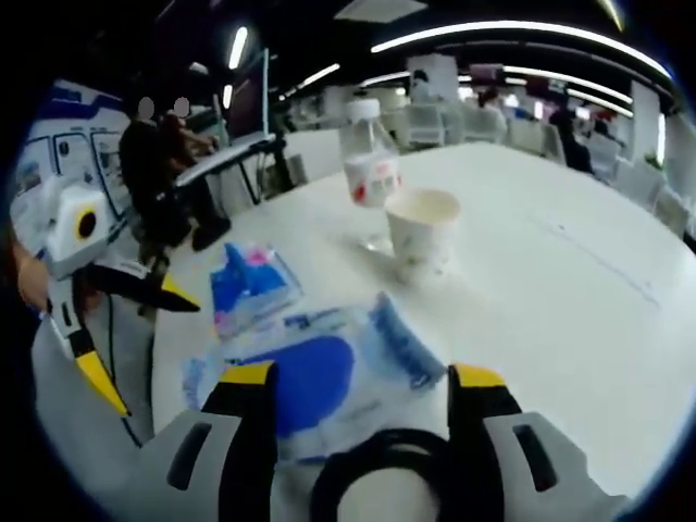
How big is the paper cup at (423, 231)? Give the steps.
Actual size ≈ 9.2 cm
Edges: (423, 189), (423, 282)
Size in pixels = 282 - 189 = 93 px
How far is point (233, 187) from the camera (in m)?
1.380
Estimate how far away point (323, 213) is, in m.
0.396
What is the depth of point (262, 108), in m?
0.420
